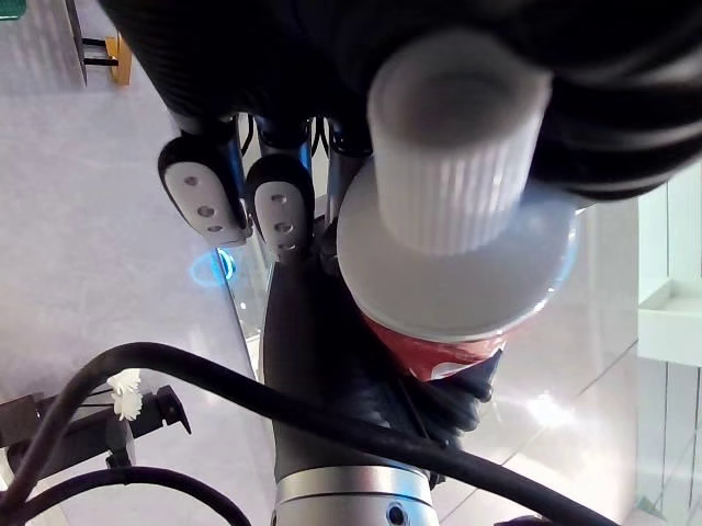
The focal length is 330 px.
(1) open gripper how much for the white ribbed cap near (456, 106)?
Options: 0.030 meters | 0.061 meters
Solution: 0.030 meters
